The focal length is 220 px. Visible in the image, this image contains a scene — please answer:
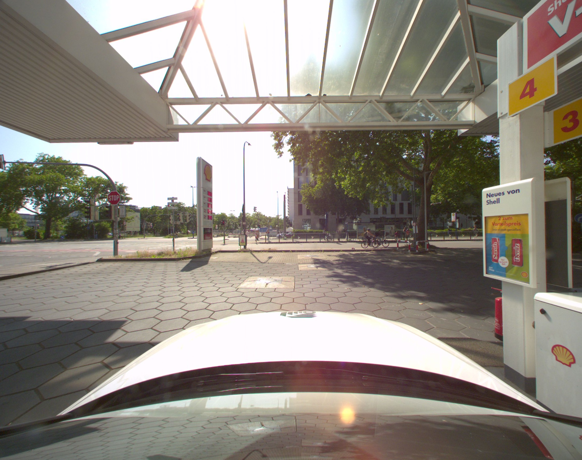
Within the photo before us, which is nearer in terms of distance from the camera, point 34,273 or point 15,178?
point 34,273

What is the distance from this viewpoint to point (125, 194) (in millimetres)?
56771

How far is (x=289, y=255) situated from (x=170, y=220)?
78112 millimetres

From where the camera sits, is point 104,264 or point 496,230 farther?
point 104,264

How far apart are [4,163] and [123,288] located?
1676 cm

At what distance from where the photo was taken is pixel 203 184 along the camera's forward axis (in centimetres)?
1394

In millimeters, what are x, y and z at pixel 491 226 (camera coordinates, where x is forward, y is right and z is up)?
(2111, 1901, 21)

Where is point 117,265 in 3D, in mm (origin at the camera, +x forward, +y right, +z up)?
(9960, -8125, -1655)

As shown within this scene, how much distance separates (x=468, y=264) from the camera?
9.18 m

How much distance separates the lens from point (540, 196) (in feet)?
6.54

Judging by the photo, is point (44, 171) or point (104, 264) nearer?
point (104, 264)

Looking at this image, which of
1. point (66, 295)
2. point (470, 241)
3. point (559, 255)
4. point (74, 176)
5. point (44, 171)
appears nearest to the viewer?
point (559, 255)

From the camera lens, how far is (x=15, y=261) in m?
14.5

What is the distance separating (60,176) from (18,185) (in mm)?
7471

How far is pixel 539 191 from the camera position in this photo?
2.00m

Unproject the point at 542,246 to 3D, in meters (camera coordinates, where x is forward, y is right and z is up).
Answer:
(1.91, 2.18, -0.16)

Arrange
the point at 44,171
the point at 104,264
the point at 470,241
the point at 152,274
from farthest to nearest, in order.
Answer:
the point at 44,171
the point at 470,241
the point at 104,264
the point at 152,274

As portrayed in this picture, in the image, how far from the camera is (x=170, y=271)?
829cm

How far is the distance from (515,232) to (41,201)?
69.1 meters

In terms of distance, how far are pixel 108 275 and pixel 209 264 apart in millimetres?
3544

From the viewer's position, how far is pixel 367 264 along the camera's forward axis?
9.75 metres

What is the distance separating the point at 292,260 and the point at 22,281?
9.85m

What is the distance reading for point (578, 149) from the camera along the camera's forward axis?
10.1 m
